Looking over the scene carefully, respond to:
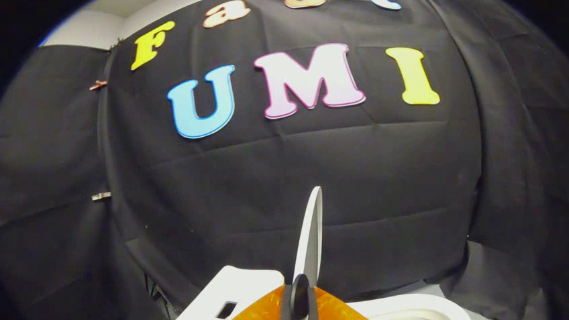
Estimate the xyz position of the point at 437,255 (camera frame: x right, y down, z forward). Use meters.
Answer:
(0.667, 0.442, 0.694)

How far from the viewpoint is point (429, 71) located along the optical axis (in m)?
0.687

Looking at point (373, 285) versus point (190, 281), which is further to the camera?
point (190, 281)

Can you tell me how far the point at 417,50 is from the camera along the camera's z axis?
694 mm

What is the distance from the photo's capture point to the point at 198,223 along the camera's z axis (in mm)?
830

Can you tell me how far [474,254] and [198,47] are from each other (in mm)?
1705

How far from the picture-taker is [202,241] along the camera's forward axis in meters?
0.833

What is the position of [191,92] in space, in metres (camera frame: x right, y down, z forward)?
(-0.388, -0.341, 0.831)

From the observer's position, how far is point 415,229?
701 mm

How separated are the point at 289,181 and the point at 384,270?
580mm

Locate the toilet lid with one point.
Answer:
(311, 237)

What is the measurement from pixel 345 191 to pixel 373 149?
0.194 m

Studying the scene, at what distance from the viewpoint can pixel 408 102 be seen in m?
0.702

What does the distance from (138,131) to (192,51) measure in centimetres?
48.7

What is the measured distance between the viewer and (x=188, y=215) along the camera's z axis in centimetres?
83.5

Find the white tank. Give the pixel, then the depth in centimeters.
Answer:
(215, 310), 32.2 centimeters

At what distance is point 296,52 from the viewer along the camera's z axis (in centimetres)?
76.7

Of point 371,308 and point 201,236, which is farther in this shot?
point 201,236

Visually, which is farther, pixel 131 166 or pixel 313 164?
pixel 131 166
